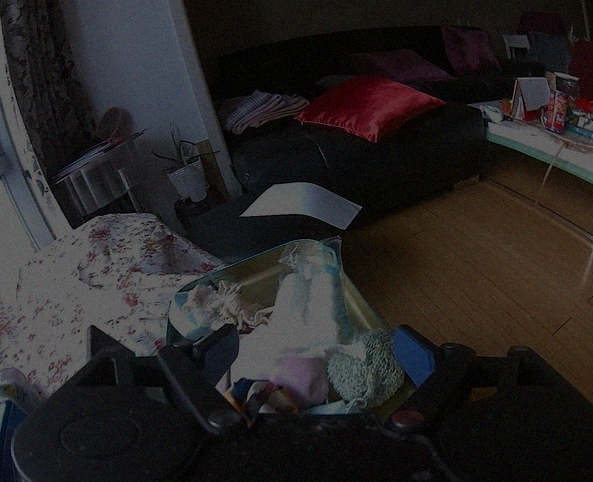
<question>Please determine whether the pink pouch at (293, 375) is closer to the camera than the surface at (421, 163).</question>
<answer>Yes</answer>
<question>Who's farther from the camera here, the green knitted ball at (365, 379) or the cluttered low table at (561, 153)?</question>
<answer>The cluttered low table</answer>
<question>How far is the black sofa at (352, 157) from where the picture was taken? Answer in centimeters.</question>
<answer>Roughly 92 centimetres</answer>
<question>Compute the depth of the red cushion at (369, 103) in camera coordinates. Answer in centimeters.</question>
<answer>Roughly 96 centimetres</answer>
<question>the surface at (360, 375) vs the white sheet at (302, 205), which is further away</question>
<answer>The white sheet at (302, 205)</answer>
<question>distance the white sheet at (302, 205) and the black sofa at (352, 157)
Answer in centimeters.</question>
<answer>Roughly 32 centimetres</answer>
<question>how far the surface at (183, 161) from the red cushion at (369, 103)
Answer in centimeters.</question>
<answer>Roughly 68 centimetres</answer>
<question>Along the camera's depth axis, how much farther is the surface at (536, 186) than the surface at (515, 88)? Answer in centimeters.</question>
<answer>Roughly 17 centimetres</answer>
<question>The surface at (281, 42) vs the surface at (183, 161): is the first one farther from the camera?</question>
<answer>Yes</answer>
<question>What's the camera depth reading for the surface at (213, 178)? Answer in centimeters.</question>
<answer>Roughly 114 centimetres</answer>
